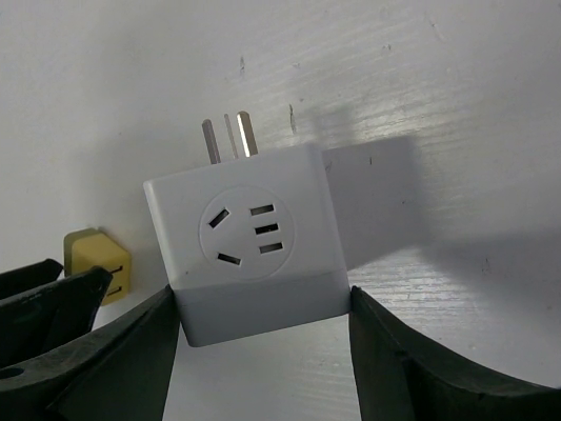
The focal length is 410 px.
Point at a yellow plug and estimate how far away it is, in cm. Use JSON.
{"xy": [88, 247], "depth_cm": 28.3}
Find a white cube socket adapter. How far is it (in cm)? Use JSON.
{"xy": [247, 232], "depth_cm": 13.0}
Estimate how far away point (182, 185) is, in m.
0.13
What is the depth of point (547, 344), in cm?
14.4
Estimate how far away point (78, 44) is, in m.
0.26
